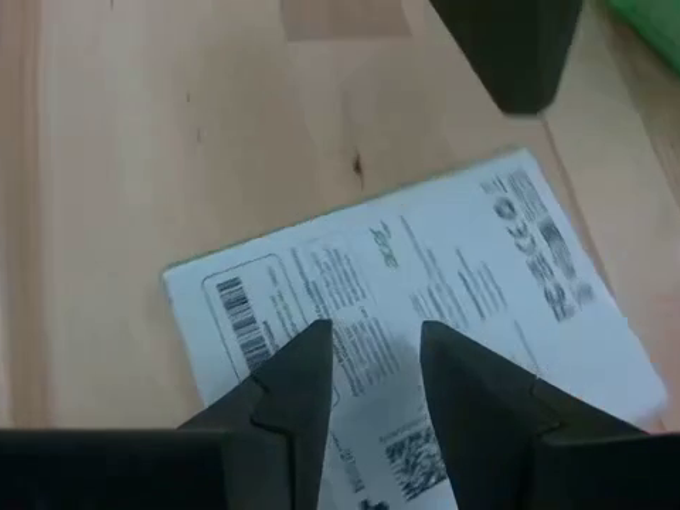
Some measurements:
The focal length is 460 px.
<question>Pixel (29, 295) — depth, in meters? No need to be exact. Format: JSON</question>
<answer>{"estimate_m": 0.11}</answer>
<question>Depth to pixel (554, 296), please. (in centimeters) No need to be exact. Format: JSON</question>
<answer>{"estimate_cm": 14}</answer>
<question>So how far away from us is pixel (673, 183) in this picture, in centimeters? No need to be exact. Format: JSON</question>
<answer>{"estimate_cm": 18}</answer>
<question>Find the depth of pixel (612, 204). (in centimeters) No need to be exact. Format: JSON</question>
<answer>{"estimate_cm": 17}</answer>
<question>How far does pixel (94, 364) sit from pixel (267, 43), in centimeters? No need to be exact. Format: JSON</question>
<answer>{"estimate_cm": 11}</answer>
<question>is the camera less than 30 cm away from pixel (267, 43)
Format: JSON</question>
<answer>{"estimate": true}</answer>
